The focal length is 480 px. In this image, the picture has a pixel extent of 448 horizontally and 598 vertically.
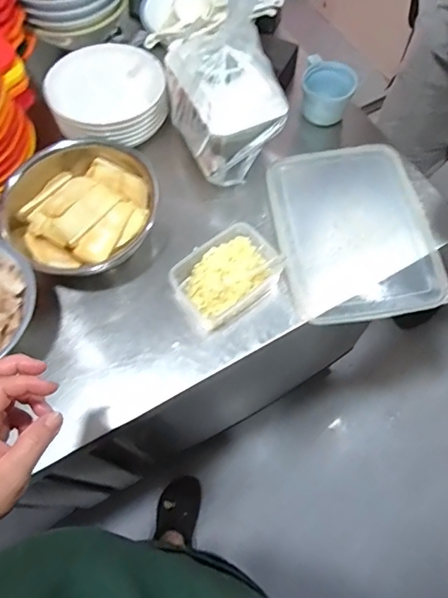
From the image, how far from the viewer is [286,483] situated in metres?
1.335

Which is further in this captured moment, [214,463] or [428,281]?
[214,463]

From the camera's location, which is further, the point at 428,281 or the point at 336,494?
the point at 336,494

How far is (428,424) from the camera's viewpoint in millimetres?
1352

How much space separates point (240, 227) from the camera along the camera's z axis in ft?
2.191

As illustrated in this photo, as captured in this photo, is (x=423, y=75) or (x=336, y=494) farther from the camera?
(x=336, y=494)

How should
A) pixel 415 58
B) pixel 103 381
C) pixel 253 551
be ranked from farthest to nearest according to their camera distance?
pixel 253 551, pixel 415 58, pixel 103 381

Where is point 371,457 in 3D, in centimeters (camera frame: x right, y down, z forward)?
(40.9, 43.6, 134.5)

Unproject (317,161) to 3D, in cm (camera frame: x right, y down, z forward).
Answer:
(15.0, -22.0, 75.3)

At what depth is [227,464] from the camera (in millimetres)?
1352

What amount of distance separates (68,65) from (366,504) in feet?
4.078

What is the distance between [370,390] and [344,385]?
2.99 inches

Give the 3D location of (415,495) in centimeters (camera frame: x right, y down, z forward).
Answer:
(50.9, 52.2, 129.5)

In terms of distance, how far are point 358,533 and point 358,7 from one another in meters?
1.936

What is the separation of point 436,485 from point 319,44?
6.132 ft

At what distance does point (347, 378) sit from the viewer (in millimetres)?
1402

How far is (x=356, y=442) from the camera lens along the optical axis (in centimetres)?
135.9

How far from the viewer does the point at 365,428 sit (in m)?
1.367

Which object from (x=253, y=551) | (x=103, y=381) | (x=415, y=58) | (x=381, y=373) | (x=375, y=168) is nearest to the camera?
(x=103, y=381)

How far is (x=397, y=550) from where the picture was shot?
4.091 feet

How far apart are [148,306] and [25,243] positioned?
193 millimetres

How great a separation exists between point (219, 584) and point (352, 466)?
44.25 inches

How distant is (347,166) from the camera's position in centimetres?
74.8
